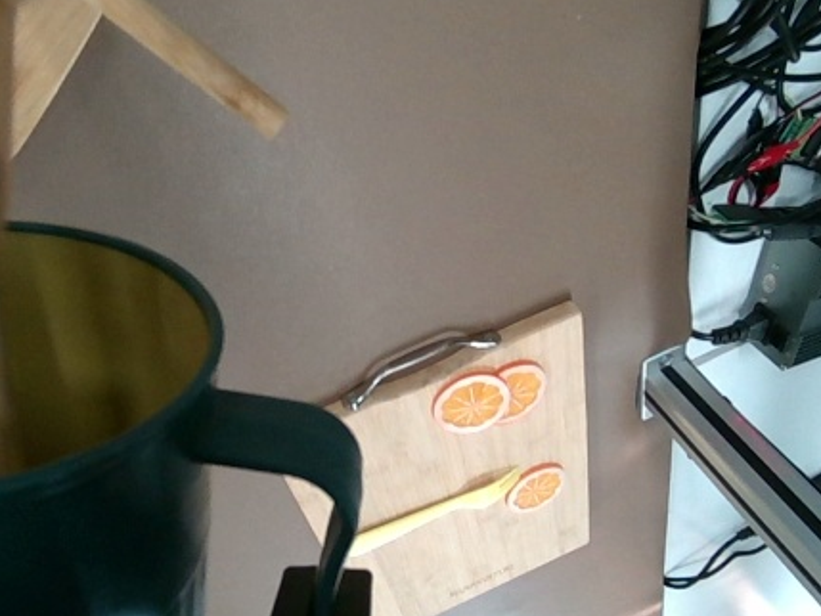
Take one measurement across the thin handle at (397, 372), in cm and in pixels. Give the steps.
True span ≈ 11.3 cm
Edge pixels: (342, 398), (490, 331)
Span in pixels = √((490 − 342)² + (398 − 331)²) = 162 px
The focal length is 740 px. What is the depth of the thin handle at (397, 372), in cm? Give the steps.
Depth = focal length × true span / span in pixels = 740 × 11.3 / 162 = 51.6 cm
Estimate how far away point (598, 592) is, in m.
0.88
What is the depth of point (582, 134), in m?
0.45
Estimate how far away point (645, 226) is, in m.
0.51
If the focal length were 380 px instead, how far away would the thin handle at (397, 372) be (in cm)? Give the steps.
Depth = focal length × true span / span in pixels = 380 × 11.3 / 162 = 26.5 cm
